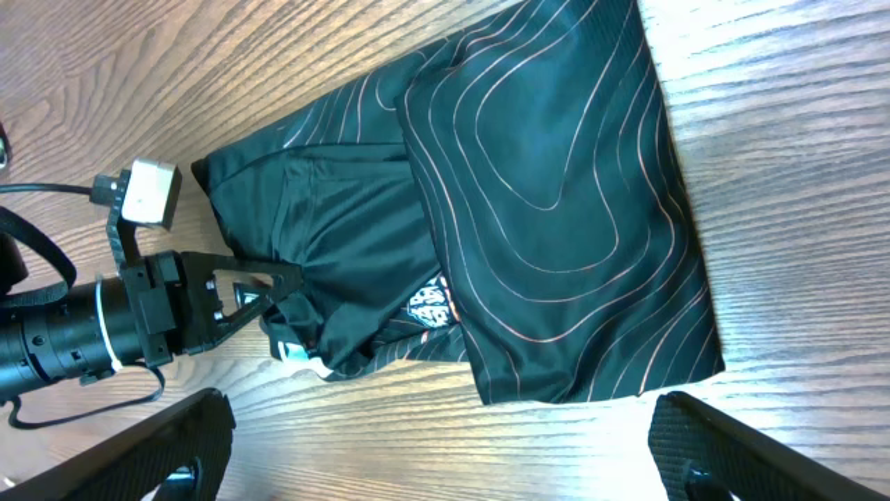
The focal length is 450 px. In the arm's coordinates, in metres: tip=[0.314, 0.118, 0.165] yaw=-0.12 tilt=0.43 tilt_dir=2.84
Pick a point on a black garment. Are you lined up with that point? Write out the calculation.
Black garment: at (518, 110)
Going straight down, the gripper lands at: (570, 220)
Offset right in the picture ≈ -0.030 m
Offset up in the picture ≈ 0.054 m
Picture right, in the arm's axes = (cos(yaw), sin(yaw)) = (cos(-0.12), sin(-0.12)) = (0.993, -0.120)
Picture up, in the arm's axes = (-sin(yaw), cos(yaw)) = (0.120, 0.993)
Move = offset right × picture right + offset up × picture up = -0.030 × (0.993, -0.120) + 0.054 × (0.120, 0.993) = (-0.023, 0.057) m
Goal = tip + move = (0.314, 0.118) + (-0.023, 0.057) = (0.291, 0.175) m
Distance to move = √((-0.023)² + 0.057²) = 0.061 m
Lined up (within 0.02 m)? 0.061 ≥ 0.02, so no
